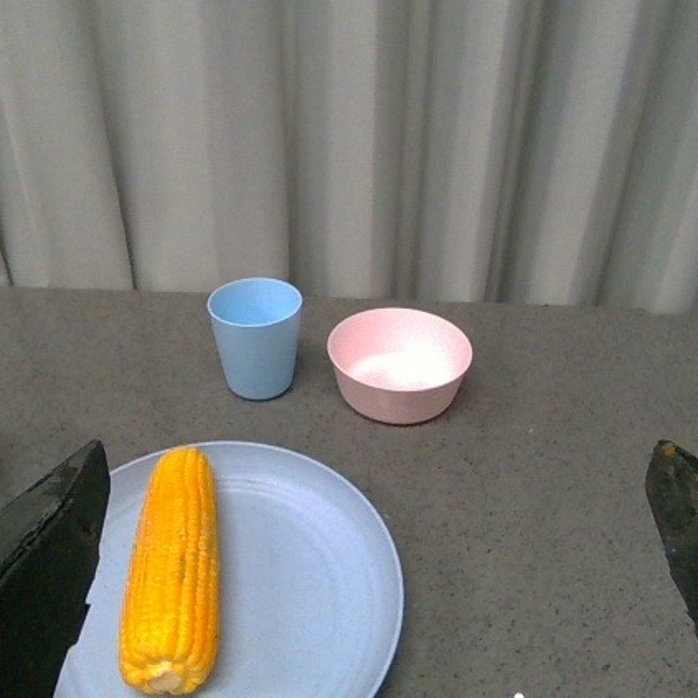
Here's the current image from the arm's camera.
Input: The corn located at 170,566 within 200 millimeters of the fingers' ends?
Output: No.
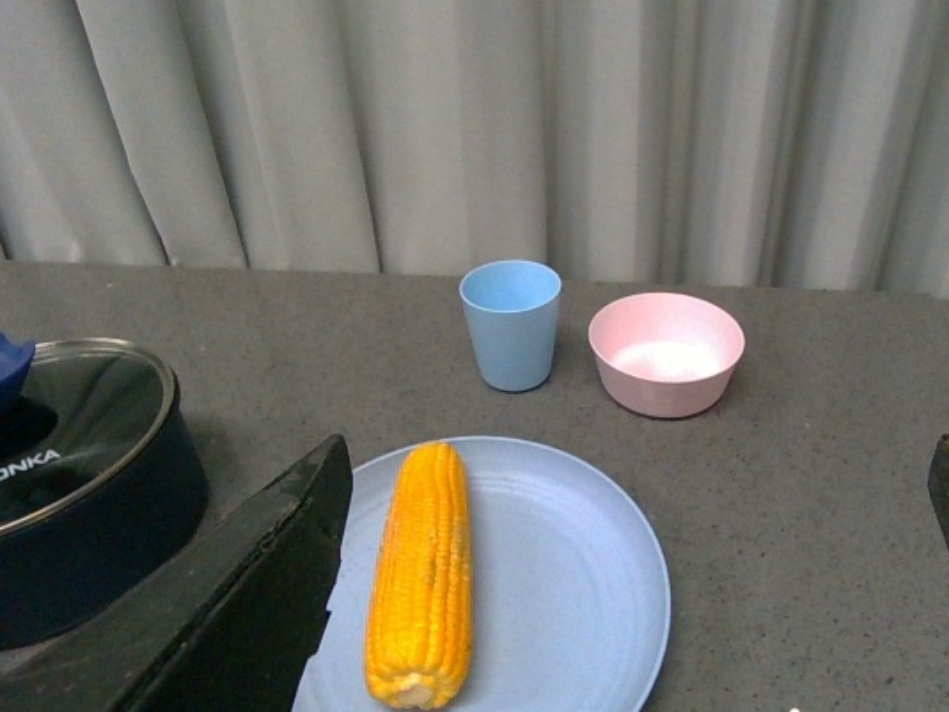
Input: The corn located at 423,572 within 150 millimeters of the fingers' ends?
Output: No.
